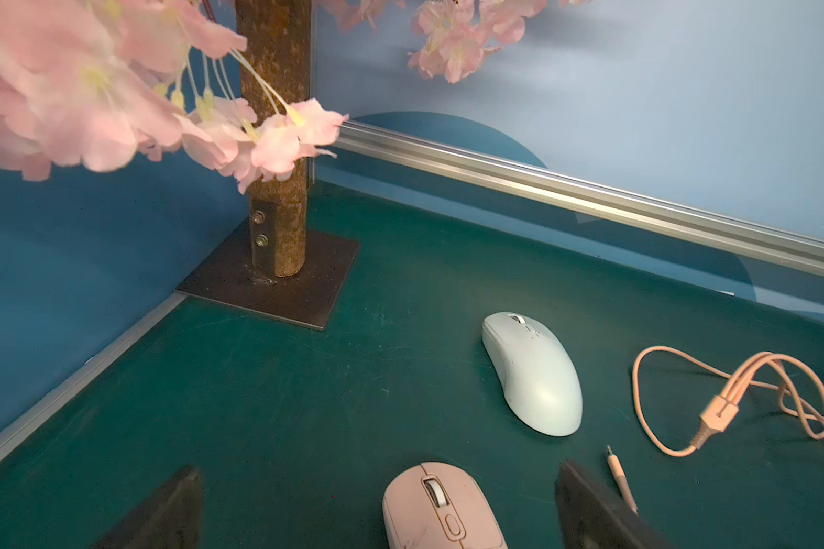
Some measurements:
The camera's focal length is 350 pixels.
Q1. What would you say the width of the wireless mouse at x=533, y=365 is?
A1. ~2.3 in.

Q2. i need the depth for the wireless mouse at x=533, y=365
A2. ~10.7 in.

